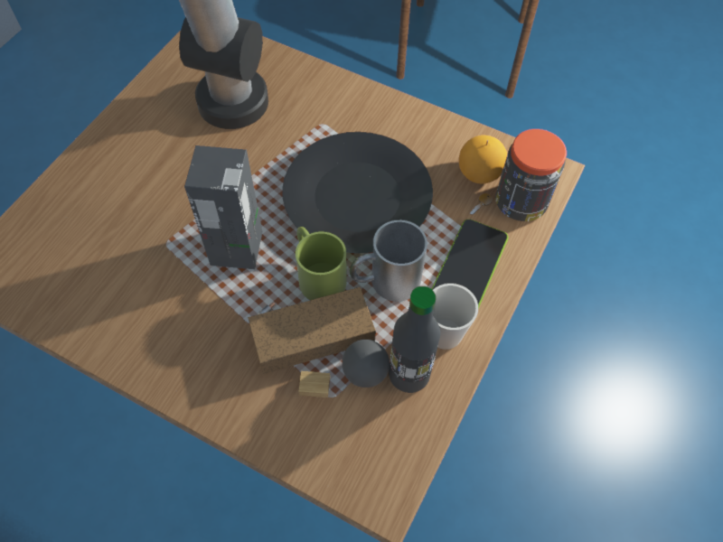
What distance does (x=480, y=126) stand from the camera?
127.9 cm

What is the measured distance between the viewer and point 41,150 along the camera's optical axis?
2335mm

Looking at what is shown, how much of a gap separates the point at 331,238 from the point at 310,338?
151 millimetres

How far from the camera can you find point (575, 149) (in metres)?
2.363

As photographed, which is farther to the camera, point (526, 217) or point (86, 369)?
point (526, 217)

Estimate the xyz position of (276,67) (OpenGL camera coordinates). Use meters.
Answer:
(-0.158, 0.378, -1.345)

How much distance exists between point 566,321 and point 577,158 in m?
0.598

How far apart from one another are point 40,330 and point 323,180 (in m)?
0.494

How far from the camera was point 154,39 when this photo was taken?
2597mm

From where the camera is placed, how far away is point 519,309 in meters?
2.065

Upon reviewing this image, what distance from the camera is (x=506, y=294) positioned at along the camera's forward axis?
110.9cm

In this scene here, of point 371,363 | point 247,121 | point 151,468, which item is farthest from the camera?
point 151,468

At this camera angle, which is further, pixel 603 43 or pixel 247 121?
pixel 603 43

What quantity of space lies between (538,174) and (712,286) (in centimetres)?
130.1

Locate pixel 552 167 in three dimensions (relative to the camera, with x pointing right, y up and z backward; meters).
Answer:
(0.280, 0.152, -1.064)

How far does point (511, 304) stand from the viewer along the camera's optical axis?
1.100 metres

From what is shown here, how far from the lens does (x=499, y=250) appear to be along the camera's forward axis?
44.80 inches
